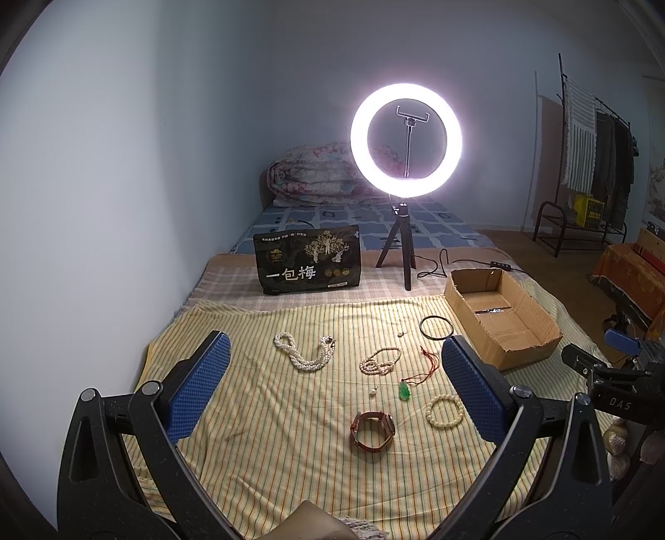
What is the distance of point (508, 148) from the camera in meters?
1.60

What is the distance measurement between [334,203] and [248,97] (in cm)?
70.8

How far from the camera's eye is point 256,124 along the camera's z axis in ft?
3.71

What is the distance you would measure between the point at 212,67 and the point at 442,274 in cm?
95.7

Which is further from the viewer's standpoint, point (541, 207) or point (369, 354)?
point (541, 207)

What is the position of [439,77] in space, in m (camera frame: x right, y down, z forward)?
(0.767, -1.333, 1.380)

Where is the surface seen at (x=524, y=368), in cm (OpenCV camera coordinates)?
(34.5, 19.3, 33.7)

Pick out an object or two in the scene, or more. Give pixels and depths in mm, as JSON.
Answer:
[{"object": "watch", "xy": [373, 430], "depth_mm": 290}]

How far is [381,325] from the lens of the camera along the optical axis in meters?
0.48

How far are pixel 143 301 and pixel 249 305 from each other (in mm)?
237

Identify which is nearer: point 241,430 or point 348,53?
point 241,430

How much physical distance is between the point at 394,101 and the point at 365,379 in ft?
1.71

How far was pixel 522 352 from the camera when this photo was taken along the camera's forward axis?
1.010 ft

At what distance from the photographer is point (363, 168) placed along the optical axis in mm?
507

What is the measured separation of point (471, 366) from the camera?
0.260 feet

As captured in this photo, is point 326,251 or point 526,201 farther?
point 526,201

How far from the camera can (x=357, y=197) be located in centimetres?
132.5

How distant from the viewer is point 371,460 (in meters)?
0.25
